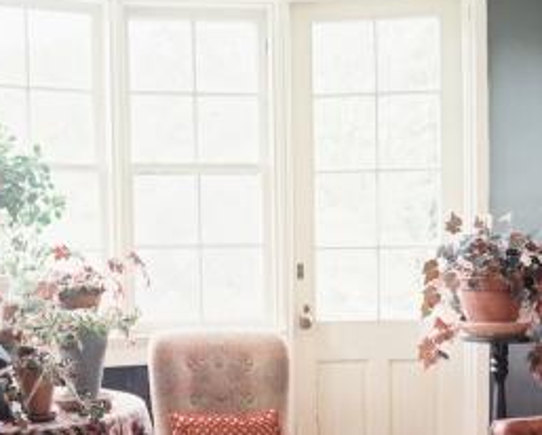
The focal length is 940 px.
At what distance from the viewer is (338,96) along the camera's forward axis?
4.84 meters

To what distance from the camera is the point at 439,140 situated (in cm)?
480

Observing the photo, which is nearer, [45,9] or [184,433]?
[184,433]

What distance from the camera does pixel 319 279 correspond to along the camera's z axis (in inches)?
187

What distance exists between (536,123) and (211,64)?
158cm

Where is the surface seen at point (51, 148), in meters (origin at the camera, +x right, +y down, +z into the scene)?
(-1.05, -0.33, 4.49)

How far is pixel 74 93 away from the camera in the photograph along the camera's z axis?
4577mm

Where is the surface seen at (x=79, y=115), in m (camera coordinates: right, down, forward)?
(-0.93, -0.49, 4.57)

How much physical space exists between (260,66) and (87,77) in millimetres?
864

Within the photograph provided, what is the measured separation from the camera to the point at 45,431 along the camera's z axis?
116 inches

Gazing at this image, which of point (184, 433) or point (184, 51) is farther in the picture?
point (184, 51)

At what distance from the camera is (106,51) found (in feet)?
15.1

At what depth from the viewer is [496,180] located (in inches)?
185

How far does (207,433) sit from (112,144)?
1525 millimetres

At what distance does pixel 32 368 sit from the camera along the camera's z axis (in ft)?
9.94

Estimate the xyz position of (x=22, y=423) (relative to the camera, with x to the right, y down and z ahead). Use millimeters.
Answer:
(-821, 676, 3003)

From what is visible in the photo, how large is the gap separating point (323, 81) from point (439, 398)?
168cm

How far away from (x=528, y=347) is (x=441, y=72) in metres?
1.41

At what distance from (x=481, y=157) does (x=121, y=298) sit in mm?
1873

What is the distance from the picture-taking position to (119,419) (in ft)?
10.3

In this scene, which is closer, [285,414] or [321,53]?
[285,414]
